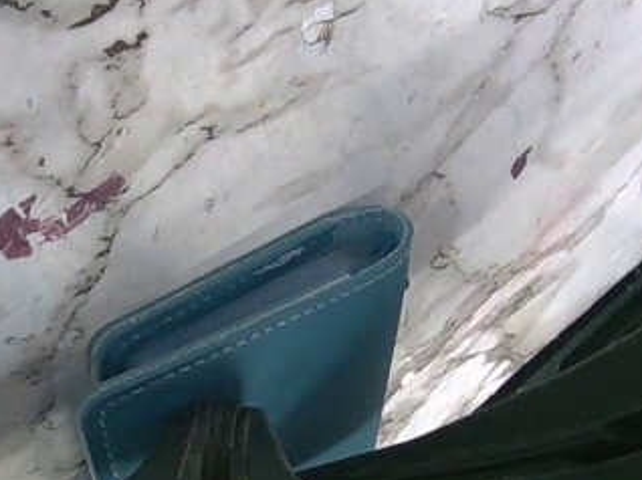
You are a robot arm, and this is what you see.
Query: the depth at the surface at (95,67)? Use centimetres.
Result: 10.8 centimetres
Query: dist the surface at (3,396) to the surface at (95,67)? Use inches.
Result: 2.3 inches
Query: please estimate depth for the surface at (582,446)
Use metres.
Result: 0.133 metres
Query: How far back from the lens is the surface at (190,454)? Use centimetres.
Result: 10.8 centimetres
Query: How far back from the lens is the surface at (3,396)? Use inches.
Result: 5.0 inches
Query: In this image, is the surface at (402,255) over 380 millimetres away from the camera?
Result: No
